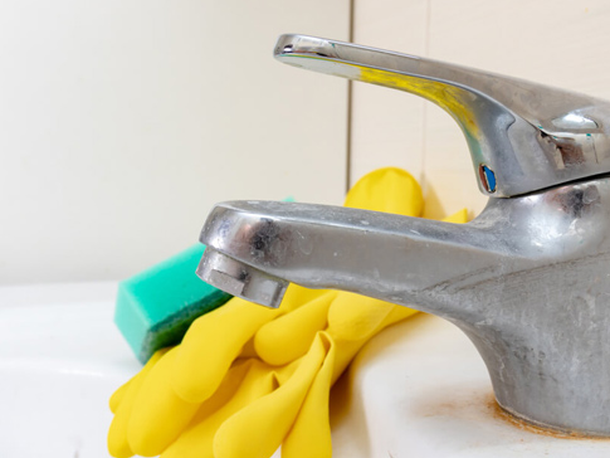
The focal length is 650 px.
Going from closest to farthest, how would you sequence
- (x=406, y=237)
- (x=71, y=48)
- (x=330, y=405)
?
1. (x=406, y=237)
2. (x=330, y=405)
3. (x=71, y=48)

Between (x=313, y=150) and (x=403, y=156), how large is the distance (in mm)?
149

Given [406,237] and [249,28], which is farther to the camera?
[249,28]

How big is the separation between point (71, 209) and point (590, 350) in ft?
1.76

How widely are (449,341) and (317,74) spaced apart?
42 centimetres

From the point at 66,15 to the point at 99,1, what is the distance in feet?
0.11

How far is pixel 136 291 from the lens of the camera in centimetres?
40

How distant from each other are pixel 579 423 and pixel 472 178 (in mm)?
254

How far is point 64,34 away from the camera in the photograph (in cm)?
63

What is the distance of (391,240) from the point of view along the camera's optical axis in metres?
0.20

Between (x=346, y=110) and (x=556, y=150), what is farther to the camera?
(x=346, y=110)

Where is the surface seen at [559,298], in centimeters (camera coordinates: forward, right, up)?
(23, 9, -2)

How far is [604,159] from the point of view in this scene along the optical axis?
0.73ft

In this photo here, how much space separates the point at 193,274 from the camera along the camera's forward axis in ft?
1.31

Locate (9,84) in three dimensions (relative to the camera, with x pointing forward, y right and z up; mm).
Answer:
(620, -279, 136)

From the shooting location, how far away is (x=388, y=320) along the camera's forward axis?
362 millimetres

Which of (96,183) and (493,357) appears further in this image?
(96,183)

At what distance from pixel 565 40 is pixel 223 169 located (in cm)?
38

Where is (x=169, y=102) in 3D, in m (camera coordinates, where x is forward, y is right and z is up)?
(0.66, -0.14, 0.13)

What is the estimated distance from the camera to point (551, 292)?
0.23 m

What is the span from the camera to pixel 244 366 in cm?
34

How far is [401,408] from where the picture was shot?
270 millimetres

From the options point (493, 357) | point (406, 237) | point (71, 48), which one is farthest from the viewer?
point (71, 48)
